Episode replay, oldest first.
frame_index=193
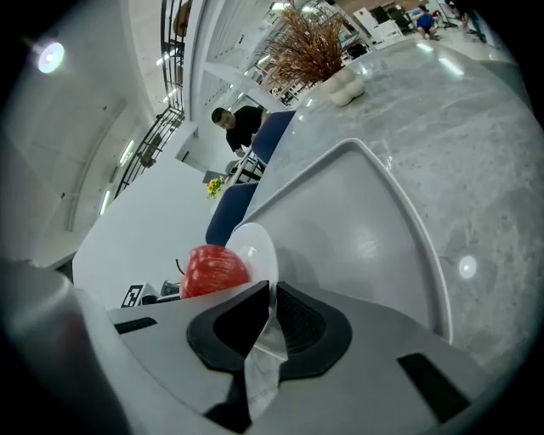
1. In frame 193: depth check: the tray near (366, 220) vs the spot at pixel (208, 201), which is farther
Looks like the spot at pixel (208, 201).
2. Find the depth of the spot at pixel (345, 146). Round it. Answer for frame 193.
Somewhere near 16 centimetres.
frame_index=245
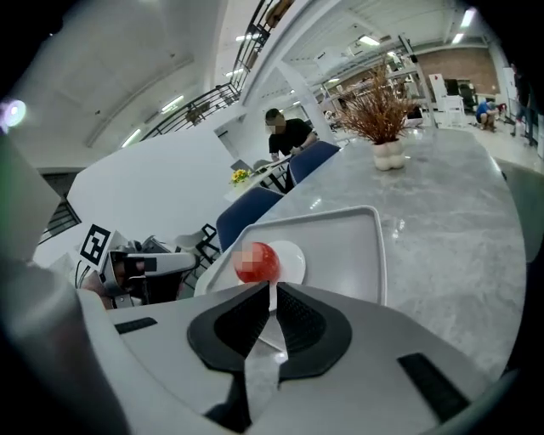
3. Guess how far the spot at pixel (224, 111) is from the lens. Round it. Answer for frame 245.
314 centimetres from the camera.
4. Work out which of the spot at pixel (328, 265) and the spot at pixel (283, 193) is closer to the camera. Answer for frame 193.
The spot at pixel (328, 265) is nearer the lens.
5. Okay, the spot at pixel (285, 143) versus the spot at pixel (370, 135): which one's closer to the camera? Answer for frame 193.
Going with the spot at pixel (370, 135).
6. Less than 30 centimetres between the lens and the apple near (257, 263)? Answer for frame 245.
Yes.
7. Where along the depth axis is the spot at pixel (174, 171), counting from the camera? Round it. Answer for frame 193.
Roughly 220 centimetres from the viewpoint.
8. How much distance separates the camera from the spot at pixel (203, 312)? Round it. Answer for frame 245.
Close to 6 centimetres.
